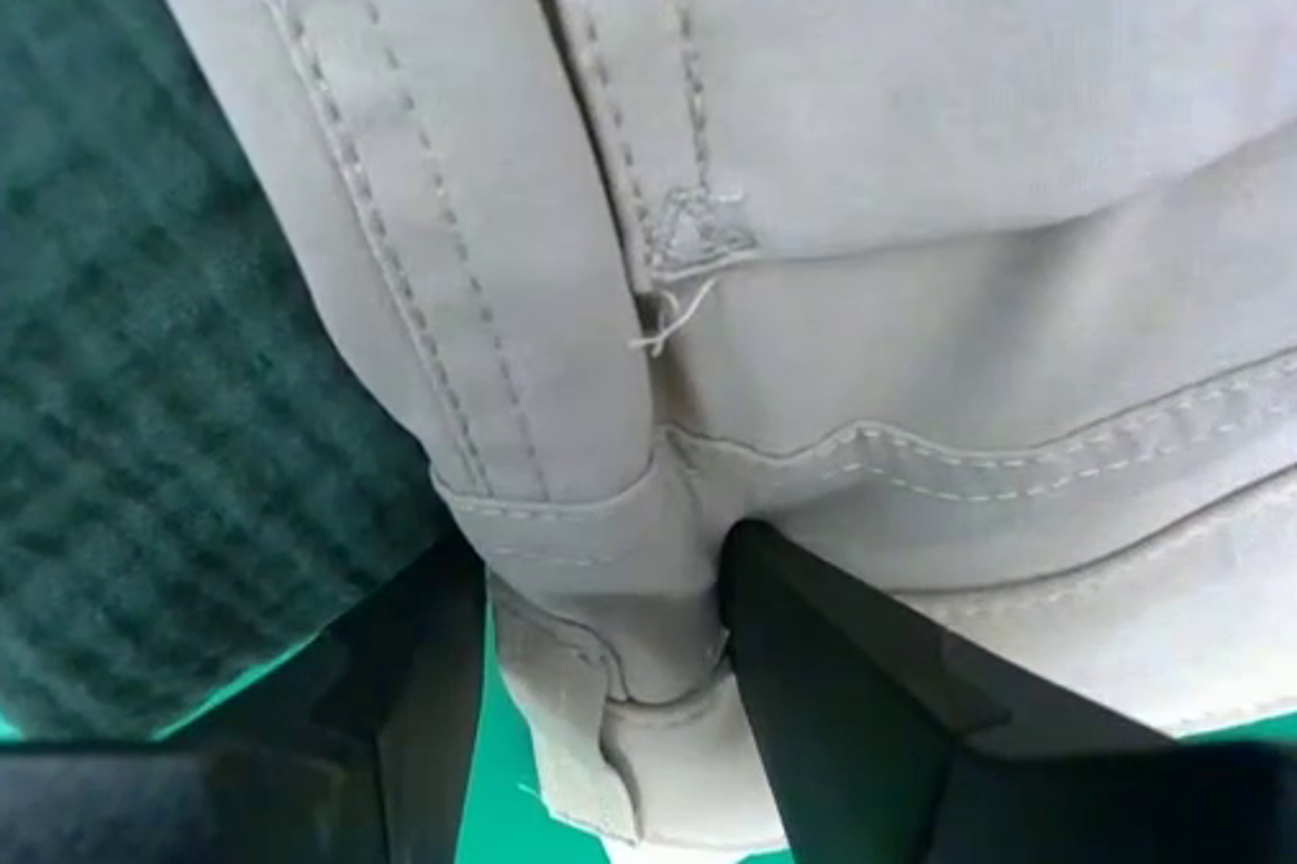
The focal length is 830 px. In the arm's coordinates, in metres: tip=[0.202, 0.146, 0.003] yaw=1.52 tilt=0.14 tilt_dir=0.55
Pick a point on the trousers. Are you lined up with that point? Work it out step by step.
Trousers: at (921, 249)
Spot straight below the gripper: (614, 572)
Gap right in the picture ≈ 0.029 m
Gap up in the picture ≈ 0.045 m
Picture right, in the arm's axes = (cos(yaw), sin(yaw)) = (cos(1.52), sin(1.52)) = (0.051, 0.999)
Picture up, in the arm's axes = (-sin(yaw), cos(yaw)) = (-0.999, 0.051)
Move = gap right × picture right + gap up × picture up = 0.029 × (0.051, 0.999) + 0.045 × (-0.999, 0.051) = (-0.043, 0.031) m
Target = tip + move = (0.202, 0.146) + (-0.043, 0.031) = (0.159, 0.177) m
Distance to move = √((-0.043)² + 0.031²) = 0.053 m
Lined up (within 0.02 m)? 0.053 ≥ 0.02, so no
